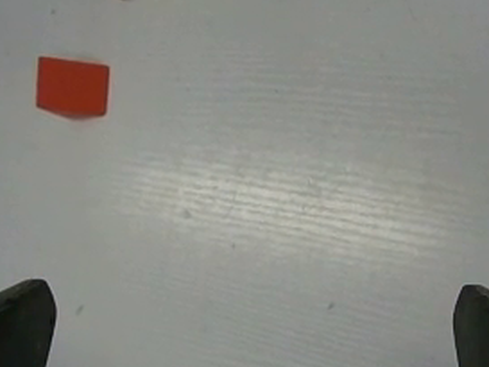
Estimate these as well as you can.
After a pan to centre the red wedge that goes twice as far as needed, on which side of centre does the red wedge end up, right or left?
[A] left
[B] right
B
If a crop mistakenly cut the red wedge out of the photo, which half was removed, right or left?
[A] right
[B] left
B
